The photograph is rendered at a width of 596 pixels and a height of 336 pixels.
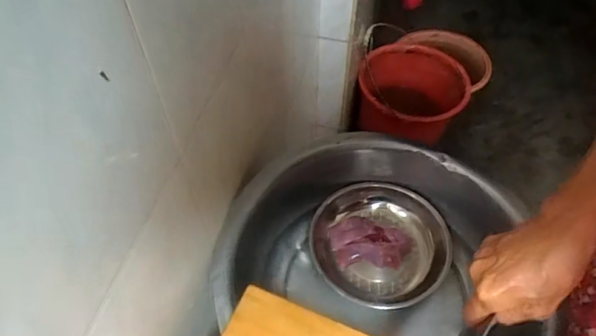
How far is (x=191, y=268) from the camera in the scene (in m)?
0.532

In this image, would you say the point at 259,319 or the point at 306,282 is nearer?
the point at 259,319

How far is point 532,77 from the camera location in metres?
1.749

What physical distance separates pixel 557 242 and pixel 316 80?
817mm

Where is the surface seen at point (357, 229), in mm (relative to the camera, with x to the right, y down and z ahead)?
(93, 96, 686)

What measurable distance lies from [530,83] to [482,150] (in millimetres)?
438

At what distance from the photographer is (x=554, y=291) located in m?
0.358

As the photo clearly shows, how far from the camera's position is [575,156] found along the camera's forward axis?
1493 mm

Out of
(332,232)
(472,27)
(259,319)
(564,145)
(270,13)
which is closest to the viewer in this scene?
(259,319)

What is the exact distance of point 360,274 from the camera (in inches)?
25.80

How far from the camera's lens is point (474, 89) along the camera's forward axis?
1.498 meters

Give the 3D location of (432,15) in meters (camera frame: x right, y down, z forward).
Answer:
(0.592, -0.673, 1.936)

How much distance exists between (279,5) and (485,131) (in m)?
0.979

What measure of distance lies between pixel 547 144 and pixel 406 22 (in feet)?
2.500

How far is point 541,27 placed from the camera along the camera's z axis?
1900 mm

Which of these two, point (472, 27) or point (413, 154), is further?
point (472, 27)

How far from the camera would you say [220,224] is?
0.595 m

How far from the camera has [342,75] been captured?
3.708 ft

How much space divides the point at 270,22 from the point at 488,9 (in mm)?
1416

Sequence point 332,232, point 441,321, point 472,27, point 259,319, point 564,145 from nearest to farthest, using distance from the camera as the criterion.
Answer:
point 259,319 → point 441,321 → point 332,232 → point 564,145 → point 472,27

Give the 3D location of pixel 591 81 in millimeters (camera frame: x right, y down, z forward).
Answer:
(1141, -335, 1704)

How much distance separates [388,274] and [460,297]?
4.12 inches

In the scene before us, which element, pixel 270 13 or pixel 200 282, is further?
pixel 270 13
